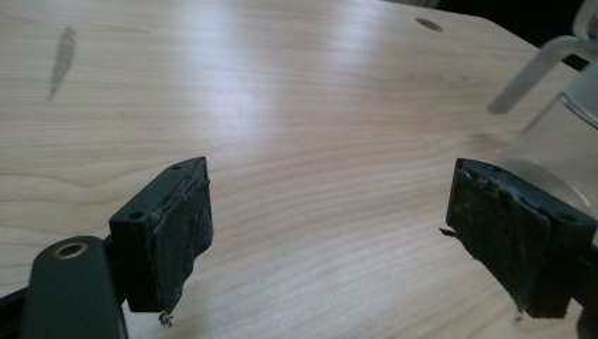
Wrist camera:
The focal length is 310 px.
> Is pixel 279,106 less than 10 cm away from where the picture was taken? (yes/no)
no
> Depth estimate for pixel 547,310, please. Measure in centimetres. Just the number.
6.9
> Of the two, the jar near 557,141 and pixel 7,247, which one is farther back?
jar near 557,141
> Tell me whether pixel 33,38 is closer to the camera than pixel 484,270. (yes/no)
no
> If you stretched a string from the jar near 557,141 straight to pixel 547,310, how long would it be? Measure in centimetres. Just the number.
16.4
> Looking at this photo, what's the depth of pixel 323,189? Measure in centimetres. Just the number.
17.0
> does pixel 268,146 exceed 8 cm in distance from the camera
(yes/no)
yes
